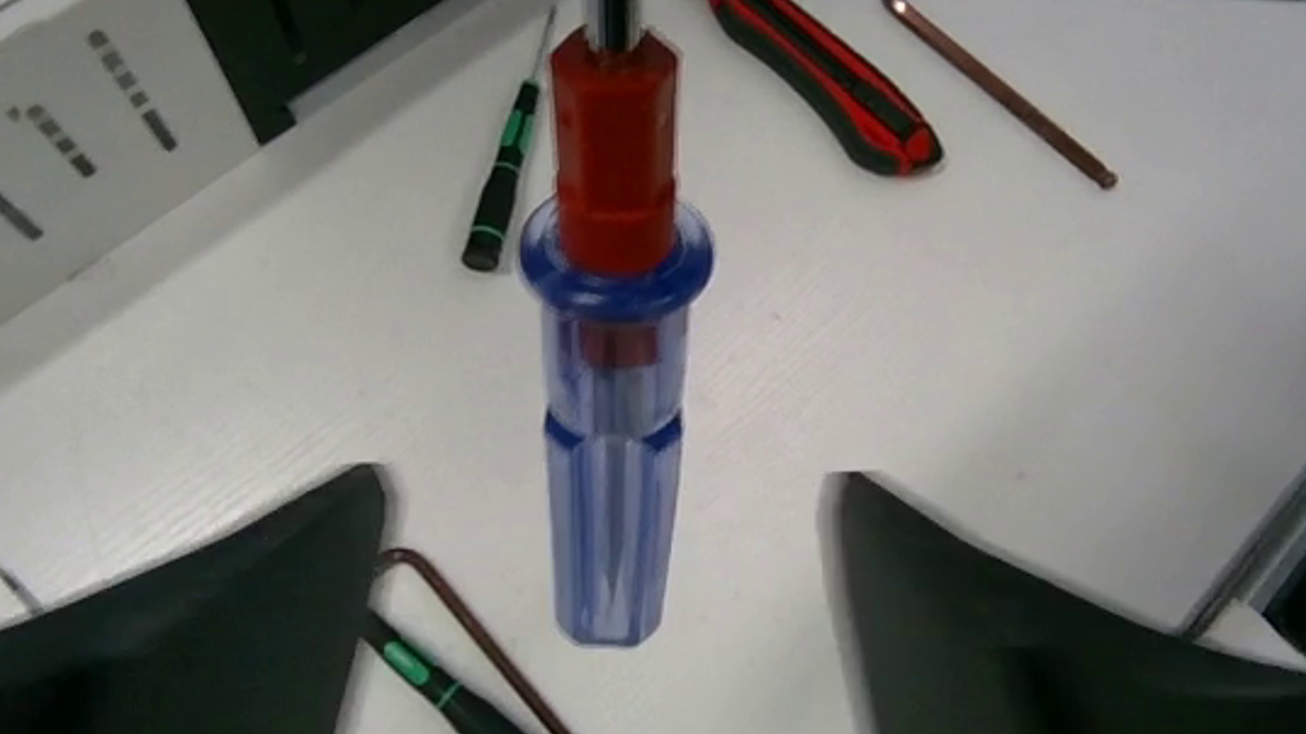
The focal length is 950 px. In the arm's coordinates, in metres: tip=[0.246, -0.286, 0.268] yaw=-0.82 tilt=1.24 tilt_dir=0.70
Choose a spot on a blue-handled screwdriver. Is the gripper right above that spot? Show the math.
Blue-handled screwdriver: pixel (609, 438)
Spot straight below the gripper: (611, 488)
Gap right in the image ≈ -0.003 m
Gap up in the image ≈ 0.001 m
Image right, in the arm's axes = (cos(yaw), sin(yaw)) = (cos(-0.82), sin(-0.82)) = (0.682, -0.731)
Image up, in the arm's axes = (-sin(yaw), cos(yaw)) = (0.731, 0.682)
Move = gap right × image right + gap up × image up = -0.003 × (0.682, -0.731) + 0.001 × (0.731, 0.682) = (-0.001, 0.003) m
Goal = tip + move = (0.246, -0.286) + (-0.001, 0.003) = (0.245, -0.283) m
Distance to move = √((-0.001)² + 0.003²) = 0.003 m
Lined up (within 0.02 m)? 0.003 < 0.02, so yes
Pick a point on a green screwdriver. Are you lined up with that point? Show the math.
Green screwdriver: pixel (458, 701)
Spot straight below the gripper: (611, 488)
Gap right in the image ≈ -0.034 m
Gap up in the image ≈ -0.027 m
Image right, in the arm's axes = (cos(yaw), sin(yaw)) = (cos(-0.82), sin(-0.82)) = (0.682, -0.731)
Image up, in the arm's axes = (-sin(yaw), cos(yaw)) = (0.731, 0.682)
Move = gap right × image right + gap up × image up = -0.034 × (0.682, -0.731) + (-0.027) × (0.731, 0.682) = (-0.043, 0.006) m
Goal = tip + move = (0.246, -0.286) + (-0.043, 0.006) = (0.203, -0.280) m
Distance to move = √((-0.043)² + 0.006²) = 0.043 m
Lined up (within 0.02 m)? 0.043 ≥ 0.02, so no
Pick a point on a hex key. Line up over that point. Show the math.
Hex key: pixel (995, 83)
Spot straight below the gripper: (611, 488)
Gap right in the image ≈ 0.213 m
Gap up in the image ≈ 0.271 m
Image right, in the arm's axes = (cos(yaw), sin(yaw)) = (cos(-0.82), sin(-0.82)) = (0.682, -0.731)
Image up, in the arm's axes = (-sin(yaw), cos(yaw)) = (0.731, 0.682)
Move = gap right × image right + gap up × image up = 0.213 × (0.682, -0.731) + 0.271 × (0.731, 0.682) = (0.343, 0.029) m
Goal = tip + move = (0.246, -0.286) + (0.343, 0.029) = (0.589, -0.257) m
Distance to move = √(0.343² + 0.029²) = 0.344 m
Lined up before the move (within 0.02 m)? 0.344 ≥ 0.02, so no
